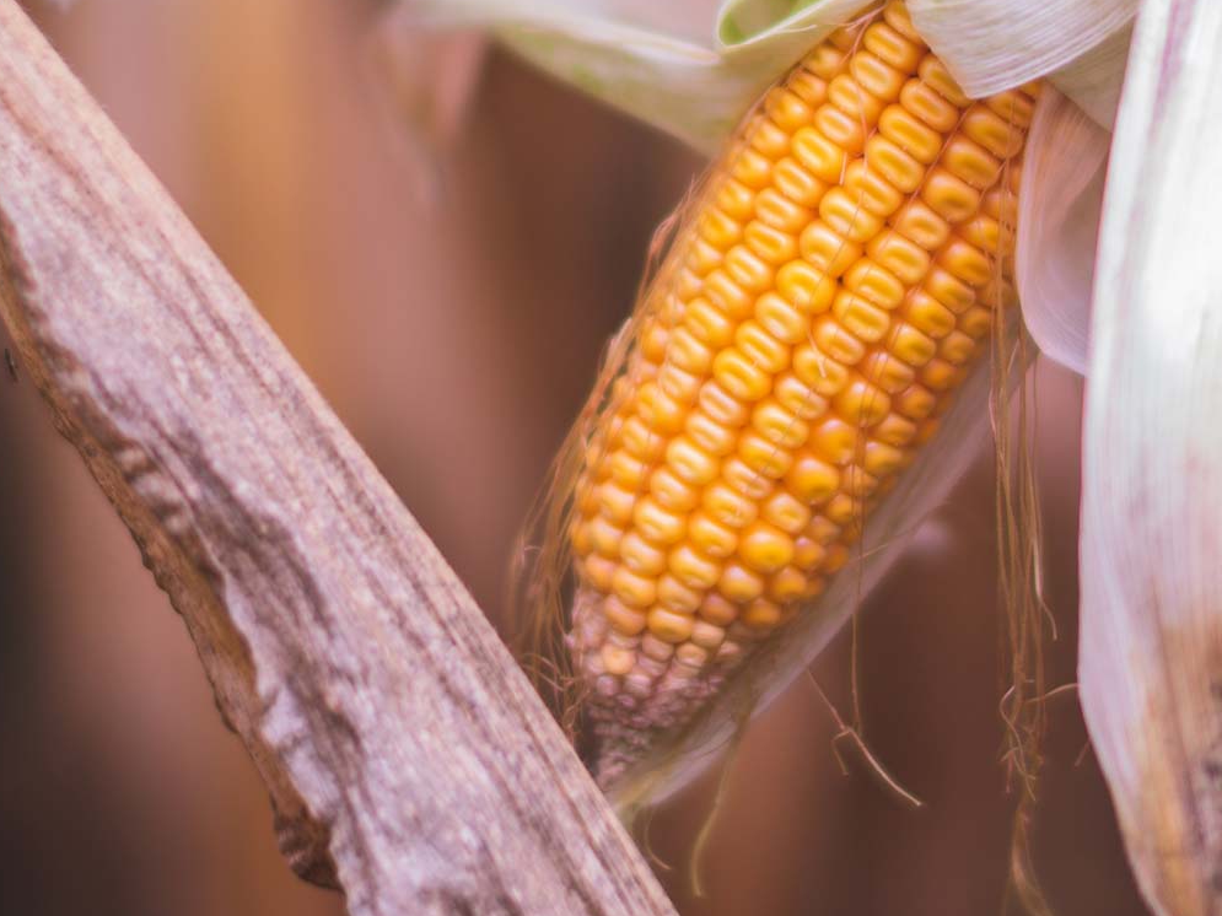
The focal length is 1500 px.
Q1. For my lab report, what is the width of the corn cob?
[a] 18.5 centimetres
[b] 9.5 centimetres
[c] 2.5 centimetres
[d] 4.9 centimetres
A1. d

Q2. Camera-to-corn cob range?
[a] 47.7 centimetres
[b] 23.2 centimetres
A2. b

